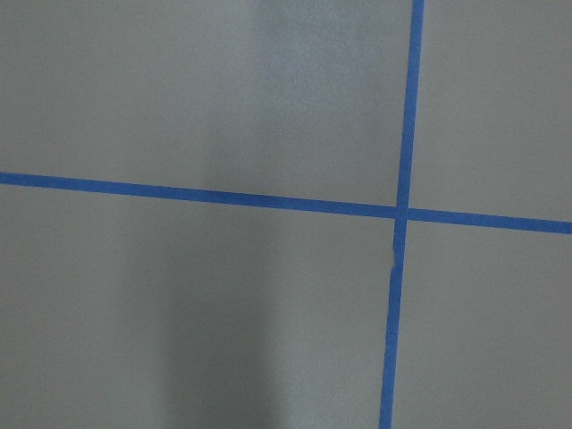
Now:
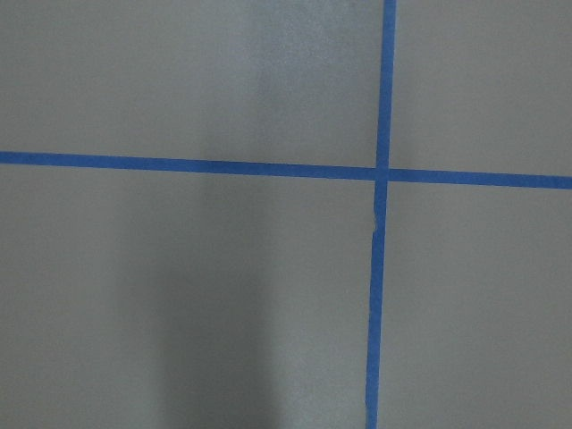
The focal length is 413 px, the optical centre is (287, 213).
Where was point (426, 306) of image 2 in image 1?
[441, 342]
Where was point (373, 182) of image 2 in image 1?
[392, 220]
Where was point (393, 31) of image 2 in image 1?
[417, 78]
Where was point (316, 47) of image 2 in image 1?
[343, 90]
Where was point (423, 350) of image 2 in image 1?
[436, 386]
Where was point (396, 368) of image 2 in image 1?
[409, 402]
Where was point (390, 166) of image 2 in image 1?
[410, 206]
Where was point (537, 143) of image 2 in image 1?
[551, 189]
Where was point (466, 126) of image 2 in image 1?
[483, 170]
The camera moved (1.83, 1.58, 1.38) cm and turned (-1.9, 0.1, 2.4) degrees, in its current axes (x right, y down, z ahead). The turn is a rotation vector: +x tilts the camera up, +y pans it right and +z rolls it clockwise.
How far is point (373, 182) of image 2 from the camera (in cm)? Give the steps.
Same point in image 1: (392, 220)
Lens distortion: small
Without the rotation = (392, 220) rotated by (1.9, -0.1, -2.4) degrees = (391, 202)
Shift in y = 202 − 182 = 20 px
Pixels from centre = 202 − 213 = -11 px
Depth = (focal length × move down − pixels from centre × move ahead) ÷ shift = (413 × 1.58 − (-11) × 1.38) ÷ 20 = (652.54 − (-15.18)) ÷ 20 = 667.72 ÷ 20 = 33.4 cm
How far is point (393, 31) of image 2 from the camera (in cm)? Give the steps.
Same point in image 1: (417, 78)
Lens distortion: small
Without the rotation = (417, 78) rotated by (1.9, -0.1, -2.4) degrees = (412, 57)
Shift in y = 57 − 31 = 26 px
Pixels from centre = 57 − 213 = -156 px
Depth = (focal length × move down − pixels from centre × move ahead) ÷ shift = (413 × 1.58 − (-156) × 1.38) ÷ 26 = (652.54 − (-215.28)) ÷ 26 = 867.82 ÷ 26 = 33.4 cm
